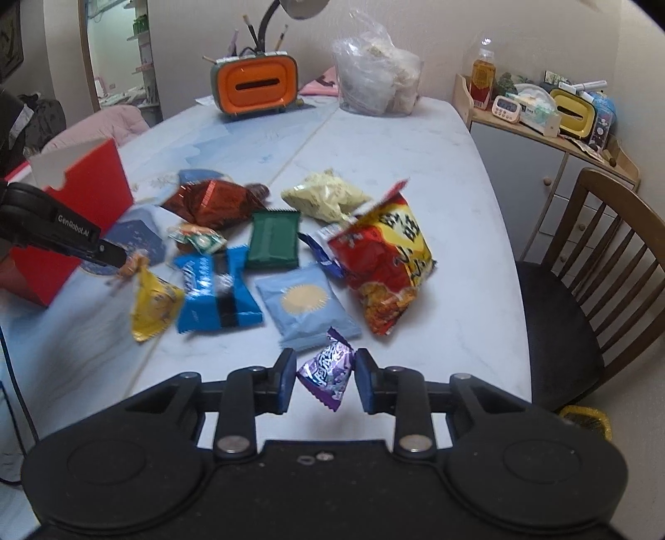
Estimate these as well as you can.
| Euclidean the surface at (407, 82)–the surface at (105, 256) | 67.1 centimetres |
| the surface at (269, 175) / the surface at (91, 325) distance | 30.1 centimetres |
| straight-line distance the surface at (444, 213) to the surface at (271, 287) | 22.6 centimetres |
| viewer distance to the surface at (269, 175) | 41.1 centimetres |
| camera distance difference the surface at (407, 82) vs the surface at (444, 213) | 22.2 centimetres |
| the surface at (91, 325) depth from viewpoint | 22.9 centimetres |
